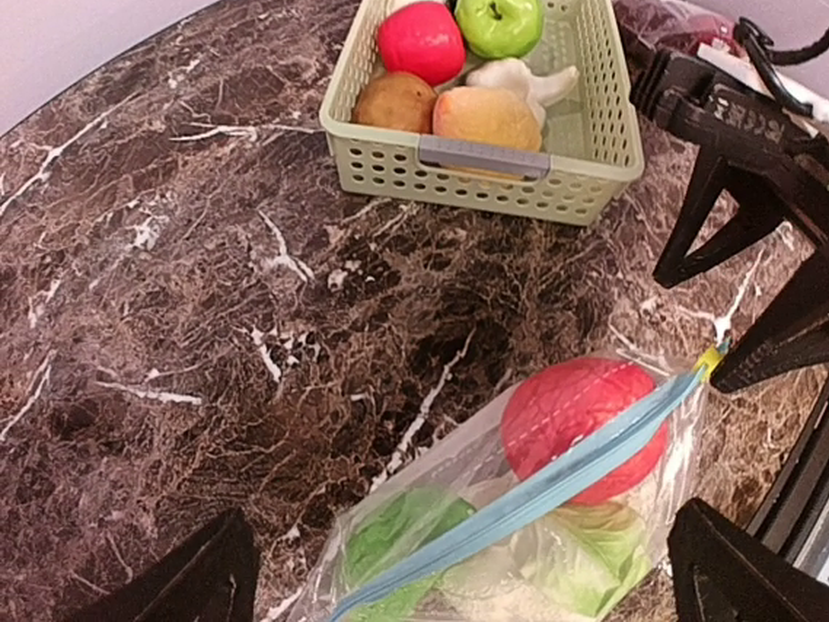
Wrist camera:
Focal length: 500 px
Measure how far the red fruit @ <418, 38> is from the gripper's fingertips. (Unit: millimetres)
The fingertips are 358 millimetres from the red fruit @ <418, 38>.

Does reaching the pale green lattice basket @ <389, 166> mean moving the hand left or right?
Should be left.

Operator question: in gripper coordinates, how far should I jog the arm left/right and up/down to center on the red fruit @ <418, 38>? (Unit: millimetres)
Aligning the claw with the red fruit @ <418, 38> in the gripper's own frame takes 32 millimetres left and 109 millimetres up.

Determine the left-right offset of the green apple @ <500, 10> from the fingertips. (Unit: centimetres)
That's 3.3 centimetres right.

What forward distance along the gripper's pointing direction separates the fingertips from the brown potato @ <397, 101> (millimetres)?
About 292 millimetres, forward only.

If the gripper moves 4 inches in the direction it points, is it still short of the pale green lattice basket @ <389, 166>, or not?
yep

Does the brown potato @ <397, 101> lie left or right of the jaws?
Hmm, left.

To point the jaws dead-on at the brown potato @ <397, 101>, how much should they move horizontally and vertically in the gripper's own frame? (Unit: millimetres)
The sideways and vertical offset from the gripper's axis to the brown potato @ <397, 101> is 44 millimetres left and 62 millimetres up.

